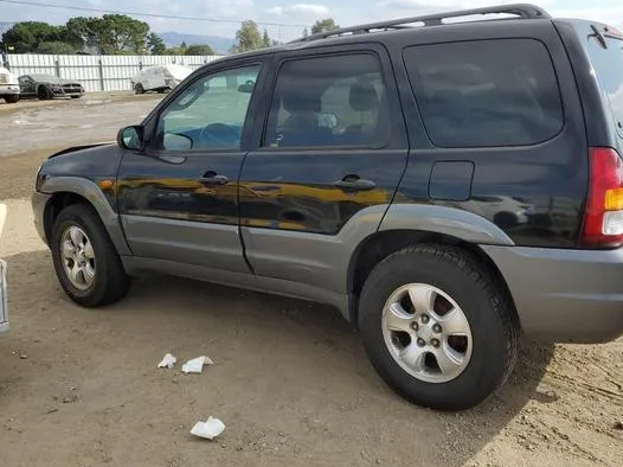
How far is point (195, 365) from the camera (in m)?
3.754
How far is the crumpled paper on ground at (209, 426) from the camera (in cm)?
309.0
